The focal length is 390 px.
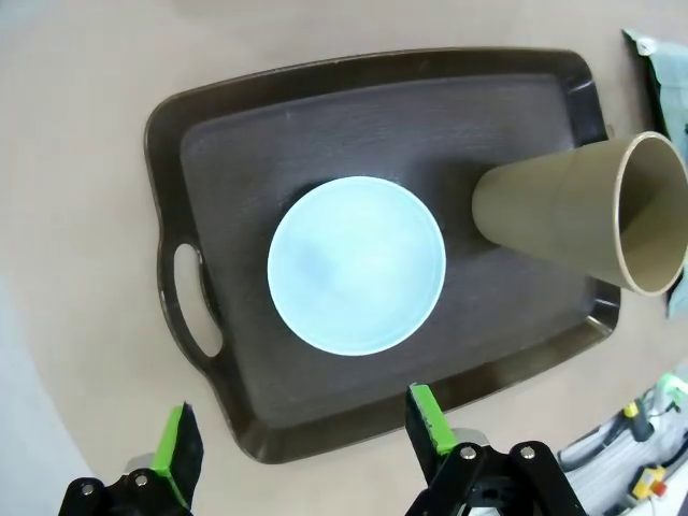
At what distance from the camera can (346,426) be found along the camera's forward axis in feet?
1.004

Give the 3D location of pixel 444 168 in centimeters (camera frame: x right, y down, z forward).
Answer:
(8.7, -7.8, 29.6)

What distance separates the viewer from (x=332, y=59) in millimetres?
245

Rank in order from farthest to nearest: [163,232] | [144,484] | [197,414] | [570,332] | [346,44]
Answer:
[570,332] → [197,414] → [346,44] → [163,232] → [144,484]

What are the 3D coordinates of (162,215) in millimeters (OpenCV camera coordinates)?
(-117, -35, 246)

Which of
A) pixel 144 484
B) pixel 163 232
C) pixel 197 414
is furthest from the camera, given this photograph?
pixel 197 414

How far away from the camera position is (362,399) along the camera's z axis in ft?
1.040

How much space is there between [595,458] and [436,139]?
73.5cm

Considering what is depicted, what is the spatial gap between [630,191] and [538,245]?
80 millimetres

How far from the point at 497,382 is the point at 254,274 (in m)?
0.227

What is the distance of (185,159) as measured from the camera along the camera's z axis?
0.263 meters

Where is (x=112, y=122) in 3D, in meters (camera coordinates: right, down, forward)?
(-0.170, -0.110, 0.250)

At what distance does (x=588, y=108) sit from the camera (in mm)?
297

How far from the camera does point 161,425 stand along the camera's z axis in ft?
0.969

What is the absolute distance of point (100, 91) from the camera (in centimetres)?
24.4

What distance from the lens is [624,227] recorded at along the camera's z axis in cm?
21.6

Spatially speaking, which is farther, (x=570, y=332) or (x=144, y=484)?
(x=570, y=332)

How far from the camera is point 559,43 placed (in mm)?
300

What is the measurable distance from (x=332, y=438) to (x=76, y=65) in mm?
372

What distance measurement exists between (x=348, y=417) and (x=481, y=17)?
37.1cm

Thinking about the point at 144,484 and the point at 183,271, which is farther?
the point at 183,271

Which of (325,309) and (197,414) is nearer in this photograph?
(325,309)

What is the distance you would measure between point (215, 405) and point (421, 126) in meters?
0.281
